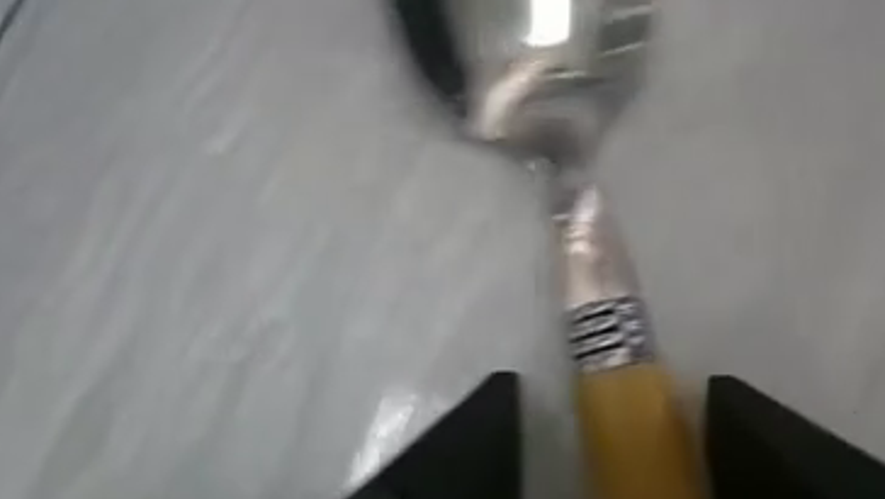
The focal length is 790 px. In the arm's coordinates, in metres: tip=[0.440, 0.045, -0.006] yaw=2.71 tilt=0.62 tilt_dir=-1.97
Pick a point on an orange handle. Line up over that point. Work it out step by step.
Orange handle: at (638, 468)
Where the gripper would land: (614, 414)
Error right in the picture ~ 0.001 m
Error up in the picture ~ -0.007 m
Picture right, in the arm's axes = (cos(yaw), sin(yaw)) = (cos(2.71), sin(2.71)) = (-0.908, 0.418)
Picture up, in the arm's axes = (-sin(yaw), cos(yaw)) = (-0.418, -0.908)
Move = error right * picture right + error up * picture up = 0.001 * (-0.908, 0.418) + (-0.007) * (-0.418, -0.908) = (0.002, 0.007) m
Target = tip + move = (0.440, 0.045) + (0.002, 0.007) = (0.442, 0.052) m
Distance to move = sqrt(0.002**2 + 0.007**2) = 0.007 m
Lined up to begin with (within 0.02 m)? 0.007 < 0.02, so yes
